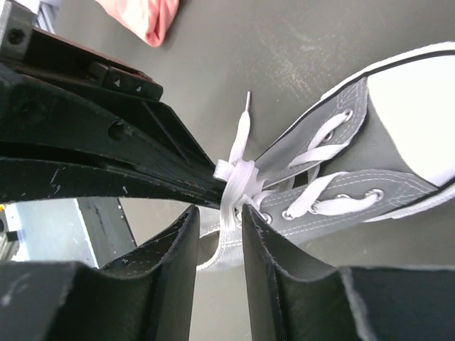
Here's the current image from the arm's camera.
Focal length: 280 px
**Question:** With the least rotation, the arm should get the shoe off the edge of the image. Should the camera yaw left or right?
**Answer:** left

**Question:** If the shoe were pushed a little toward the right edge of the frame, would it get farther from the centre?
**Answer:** yes

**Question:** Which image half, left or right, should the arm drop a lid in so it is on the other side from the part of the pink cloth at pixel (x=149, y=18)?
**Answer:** right

